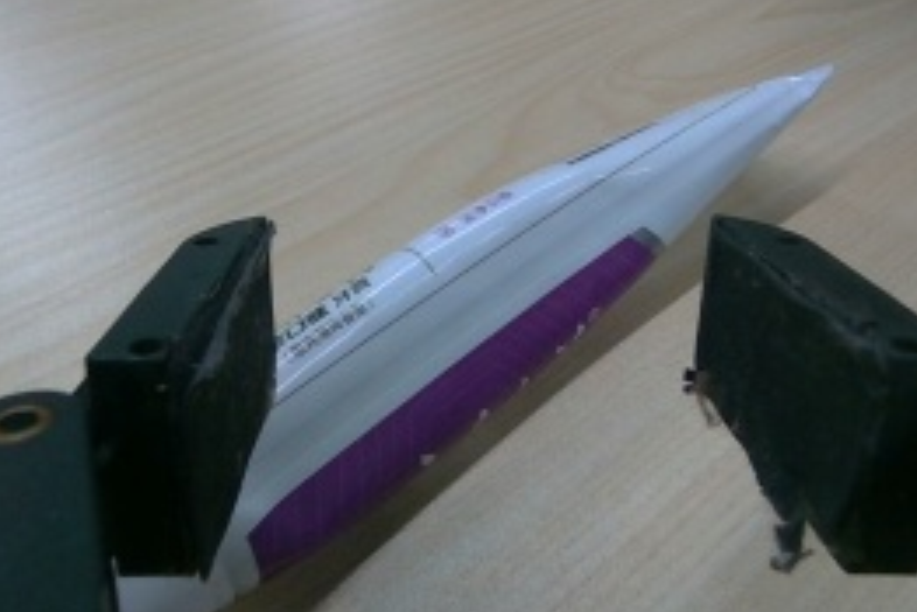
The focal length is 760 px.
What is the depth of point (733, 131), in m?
0.17
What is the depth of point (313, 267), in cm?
18.5
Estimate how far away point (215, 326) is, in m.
0.08
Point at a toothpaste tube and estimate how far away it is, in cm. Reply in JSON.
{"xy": [509, 302], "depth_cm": 14.5}
